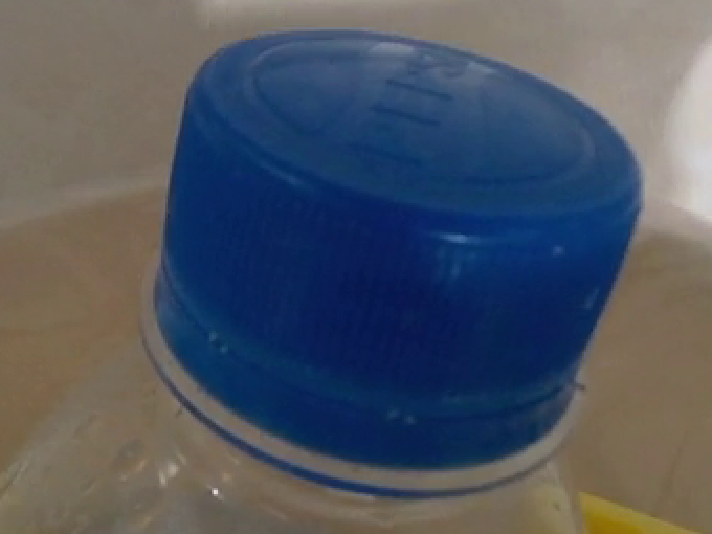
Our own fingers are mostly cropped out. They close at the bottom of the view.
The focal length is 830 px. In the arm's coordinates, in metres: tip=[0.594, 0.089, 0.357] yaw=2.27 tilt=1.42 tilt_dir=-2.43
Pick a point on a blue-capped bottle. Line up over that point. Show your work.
Blue-capped bottle: at (308, 509)
Going straight down, the gripper lands at: (264, 532)
Error right in the picture ~ 0.005 m
Error up in the picture ~ -0.013 m (as if seen from straight overhead; perspective puts the point's pixel above the landing spot)
Picture right, in the arm's axes = (cos(yaw), sin(yaw)) = (cos(2.27), sin(2.27)) = (-0.644, 0.765)
Picture up, in the arm's axes = (-sin(yaw), cos(yaw)) = (-0.765, -0.644)
Move = error right * picture right + error up * picture up = 0.005 * (-0.644, 0.765) + (-0.013) * (-0.765, -0.644) = (0.007, 0.012) m
Target = tip + move = (0.594, 0.089) + (0.007, 0.012) = (0.601, 0.101) m
Distance to move = sqrt(0.007**2 + 0.012**2) = 0.014 m
Lined up already (within 0.02 m)? 0.014 < 0.02, so yes
